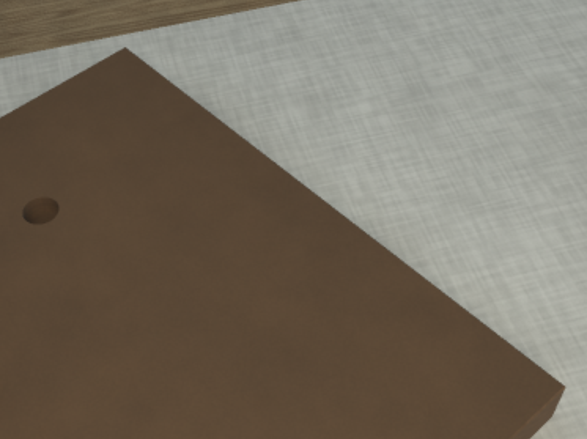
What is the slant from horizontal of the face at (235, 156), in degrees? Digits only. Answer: 0
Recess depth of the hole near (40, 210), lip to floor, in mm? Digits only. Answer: 7
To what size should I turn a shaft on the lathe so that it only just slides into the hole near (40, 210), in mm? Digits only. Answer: 12
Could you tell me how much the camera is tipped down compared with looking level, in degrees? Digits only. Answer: 49
